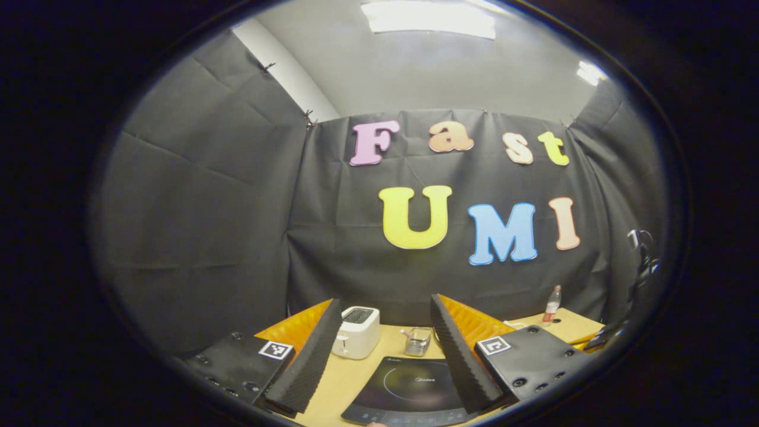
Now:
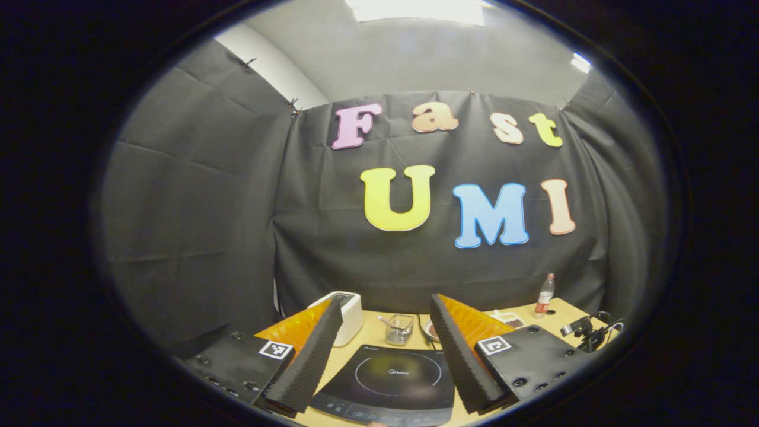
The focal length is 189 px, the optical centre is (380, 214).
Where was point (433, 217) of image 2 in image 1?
[449, 236]
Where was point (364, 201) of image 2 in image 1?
[382, 219]
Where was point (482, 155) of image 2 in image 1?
[496, 176]
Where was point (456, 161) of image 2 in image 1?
[471, 181]
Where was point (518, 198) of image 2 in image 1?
[528, 217]
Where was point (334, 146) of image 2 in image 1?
[352, 162]
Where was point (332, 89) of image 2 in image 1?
[347, 102]
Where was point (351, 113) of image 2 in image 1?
[368, 129]
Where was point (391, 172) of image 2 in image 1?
[410, 191]
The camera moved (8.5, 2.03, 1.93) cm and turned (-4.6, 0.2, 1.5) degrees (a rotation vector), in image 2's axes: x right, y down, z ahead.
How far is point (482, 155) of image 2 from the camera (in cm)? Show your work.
Match in image 1: (496, 176)
Lens distortion: too large to triangulate
Depth by eye ≈ 81.0 cm
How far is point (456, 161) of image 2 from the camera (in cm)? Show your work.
Match in image 1: (471, 181)
Lens distortion: too large to triangulate
Depth by eye ≈ 84.1 cm
